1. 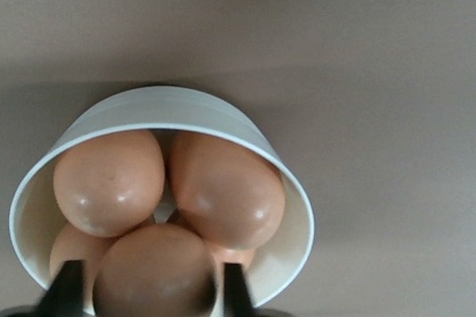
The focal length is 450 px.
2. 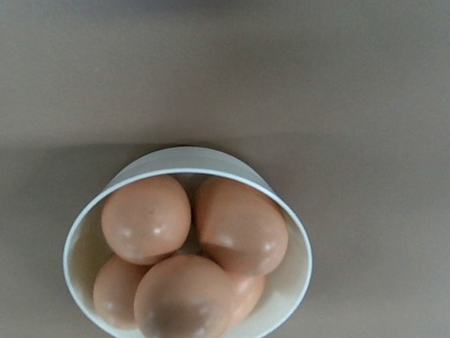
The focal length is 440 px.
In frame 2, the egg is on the left.
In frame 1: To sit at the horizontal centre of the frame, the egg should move right.
